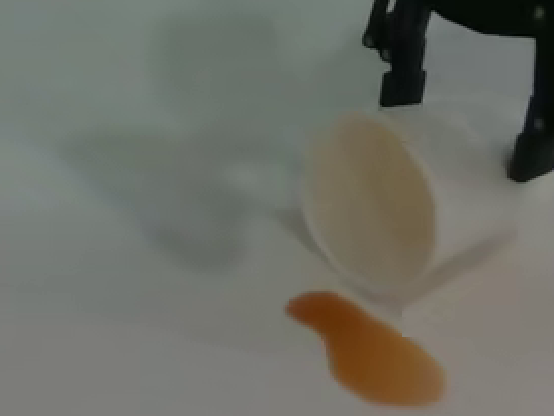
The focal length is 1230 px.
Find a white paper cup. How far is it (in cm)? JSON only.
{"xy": [411, 196], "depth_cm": 45.9}
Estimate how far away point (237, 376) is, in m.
0.434
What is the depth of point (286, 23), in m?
0.650
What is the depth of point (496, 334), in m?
0.457
